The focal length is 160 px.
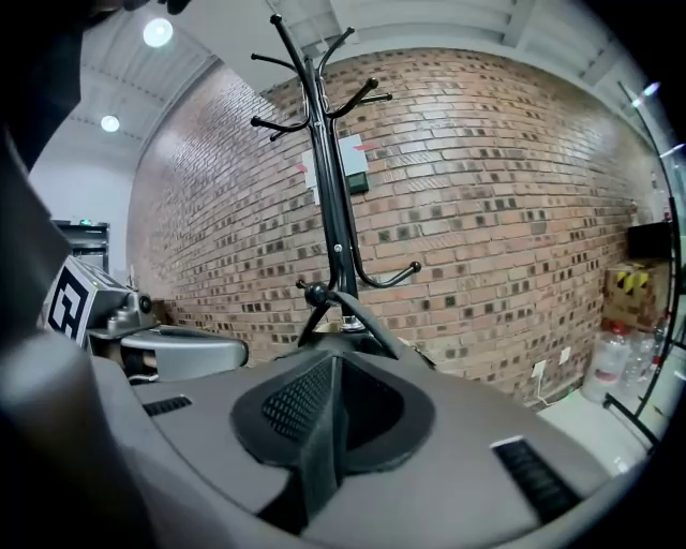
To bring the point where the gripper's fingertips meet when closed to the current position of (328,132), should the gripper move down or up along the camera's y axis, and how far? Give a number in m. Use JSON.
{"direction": "up", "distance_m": 0.319}

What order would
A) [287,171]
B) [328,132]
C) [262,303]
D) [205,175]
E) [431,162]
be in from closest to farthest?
[328,132]
[431,162]
[287,171]
[262,303]
[205,175]

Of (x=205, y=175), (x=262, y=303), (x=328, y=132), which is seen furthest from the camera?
(x=205, y=175)

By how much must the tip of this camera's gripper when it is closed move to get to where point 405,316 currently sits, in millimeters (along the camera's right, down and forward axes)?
(258, 117, 508)

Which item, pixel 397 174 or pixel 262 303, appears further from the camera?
pixel 262 303

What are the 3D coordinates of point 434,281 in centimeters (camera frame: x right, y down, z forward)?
(35.4, 2.7, 57.6)

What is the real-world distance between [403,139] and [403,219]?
0.363 meters

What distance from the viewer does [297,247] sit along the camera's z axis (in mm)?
715

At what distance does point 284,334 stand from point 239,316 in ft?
1.095

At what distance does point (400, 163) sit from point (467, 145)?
1.071 ft

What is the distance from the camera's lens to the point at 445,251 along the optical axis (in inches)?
21.91

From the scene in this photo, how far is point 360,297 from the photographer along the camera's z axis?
2.156 feet

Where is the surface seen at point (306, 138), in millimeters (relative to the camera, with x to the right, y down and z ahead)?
(-185, -678, 658)

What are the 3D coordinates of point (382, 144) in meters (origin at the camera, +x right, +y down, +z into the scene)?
(0.168, -0.560, 0.575)

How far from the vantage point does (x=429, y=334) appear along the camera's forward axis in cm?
59.4

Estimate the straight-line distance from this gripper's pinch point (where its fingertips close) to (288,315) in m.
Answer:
0.716

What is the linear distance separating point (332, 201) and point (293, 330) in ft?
2.254

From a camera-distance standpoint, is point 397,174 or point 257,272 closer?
point 397,174

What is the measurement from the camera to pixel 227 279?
0.859 meters

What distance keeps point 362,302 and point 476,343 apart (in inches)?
20.78

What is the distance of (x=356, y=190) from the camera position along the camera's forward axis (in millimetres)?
617

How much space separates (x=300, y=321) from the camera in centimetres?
74.2

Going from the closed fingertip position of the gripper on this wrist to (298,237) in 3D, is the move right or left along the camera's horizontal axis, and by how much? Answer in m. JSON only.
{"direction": "left", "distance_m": 0.195}

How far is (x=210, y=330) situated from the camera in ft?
3.169

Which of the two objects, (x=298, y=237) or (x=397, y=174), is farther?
(x=298, y=237)

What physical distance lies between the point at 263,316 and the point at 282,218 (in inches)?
20.57

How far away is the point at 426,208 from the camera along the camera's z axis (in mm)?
561
